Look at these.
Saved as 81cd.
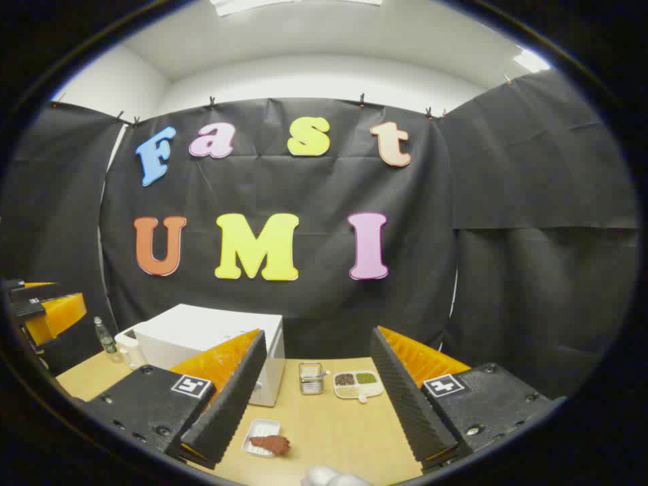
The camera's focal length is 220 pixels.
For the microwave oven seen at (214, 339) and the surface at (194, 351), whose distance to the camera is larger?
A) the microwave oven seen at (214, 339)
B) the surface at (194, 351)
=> A)
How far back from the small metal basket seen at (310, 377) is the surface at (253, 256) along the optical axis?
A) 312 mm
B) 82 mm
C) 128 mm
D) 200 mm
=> A)
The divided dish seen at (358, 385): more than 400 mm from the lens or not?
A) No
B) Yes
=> B)
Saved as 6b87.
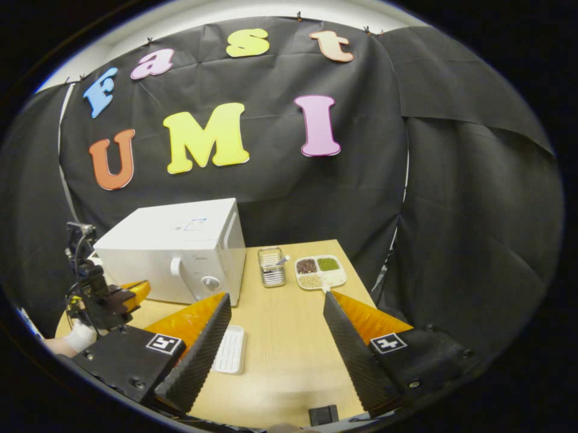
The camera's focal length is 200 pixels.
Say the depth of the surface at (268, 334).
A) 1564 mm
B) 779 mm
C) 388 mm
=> C)
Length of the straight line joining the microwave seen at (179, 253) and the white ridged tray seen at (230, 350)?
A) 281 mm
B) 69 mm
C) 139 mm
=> A)
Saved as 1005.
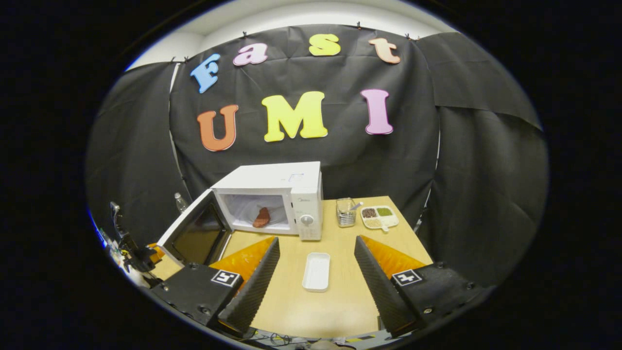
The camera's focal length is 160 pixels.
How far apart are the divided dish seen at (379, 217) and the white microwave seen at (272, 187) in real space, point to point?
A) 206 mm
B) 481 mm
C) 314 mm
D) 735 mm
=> B)
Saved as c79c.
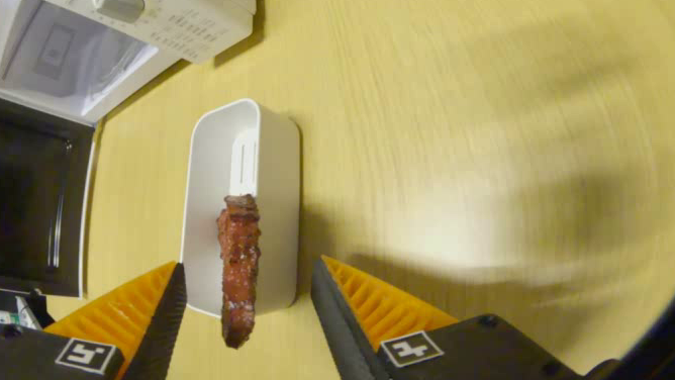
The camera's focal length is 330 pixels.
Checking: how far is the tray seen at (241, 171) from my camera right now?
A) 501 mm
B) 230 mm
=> B)
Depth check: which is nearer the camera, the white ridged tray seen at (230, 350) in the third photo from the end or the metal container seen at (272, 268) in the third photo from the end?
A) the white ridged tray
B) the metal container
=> A)
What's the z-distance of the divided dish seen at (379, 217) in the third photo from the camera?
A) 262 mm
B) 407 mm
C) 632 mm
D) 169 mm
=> C)
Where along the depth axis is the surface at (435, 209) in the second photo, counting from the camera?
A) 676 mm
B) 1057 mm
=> A)
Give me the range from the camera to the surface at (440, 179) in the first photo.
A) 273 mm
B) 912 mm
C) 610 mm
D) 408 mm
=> B)
